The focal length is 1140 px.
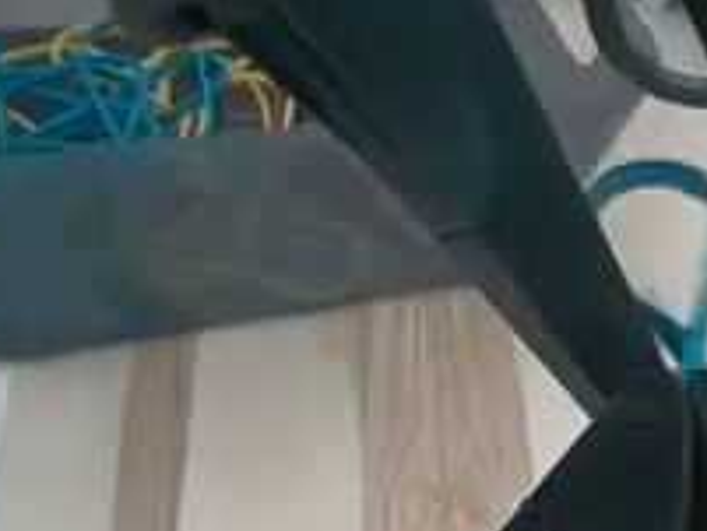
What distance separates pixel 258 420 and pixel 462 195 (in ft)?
0.689

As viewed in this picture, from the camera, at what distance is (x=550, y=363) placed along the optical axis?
0.387 feet

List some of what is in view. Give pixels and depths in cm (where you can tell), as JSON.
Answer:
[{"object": "bin", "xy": [117, 226], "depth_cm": 26.7}, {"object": "blue-grey band", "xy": [673, 244]}]

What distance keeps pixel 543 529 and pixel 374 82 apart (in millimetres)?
47

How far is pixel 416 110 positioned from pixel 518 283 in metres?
0.019

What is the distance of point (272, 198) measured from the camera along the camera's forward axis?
0.276 meters

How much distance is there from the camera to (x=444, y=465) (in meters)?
0.309

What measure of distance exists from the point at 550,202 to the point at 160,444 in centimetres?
20.9

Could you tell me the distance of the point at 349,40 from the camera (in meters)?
0.102

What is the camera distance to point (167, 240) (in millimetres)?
274

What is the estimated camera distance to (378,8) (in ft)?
0.334

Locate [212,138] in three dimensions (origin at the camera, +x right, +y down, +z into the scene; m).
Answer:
(-0.029, -0.028, 0.259)

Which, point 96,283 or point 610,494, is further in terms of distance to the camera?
point 96,283

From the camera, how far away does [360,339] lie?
1.082 feet

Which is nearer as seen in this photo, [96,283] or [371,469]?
[96,283]

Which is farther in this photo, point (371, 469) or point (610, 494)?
point (371, 469)

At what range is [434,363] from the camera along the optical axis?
32.9 centimetres

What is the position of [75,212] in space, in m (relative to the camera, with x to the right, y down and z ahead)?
(-0.058, -0.012, 0.261)
